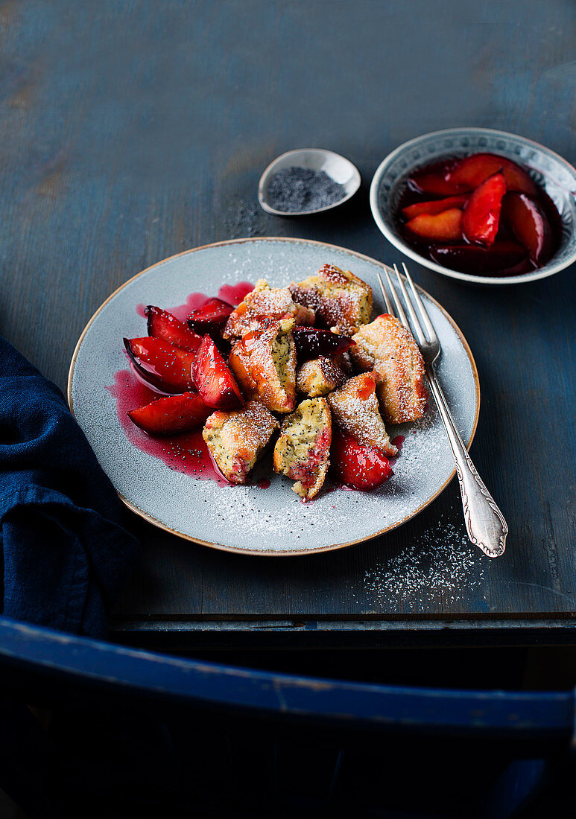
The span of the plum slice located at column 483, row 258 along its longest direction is 0.068m.
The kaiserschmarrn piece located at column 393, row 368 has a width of 0.038m.
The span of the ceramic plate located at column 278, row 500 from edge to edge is 0.234m.
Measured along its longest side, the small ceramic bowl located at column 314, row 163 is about 0.079m.
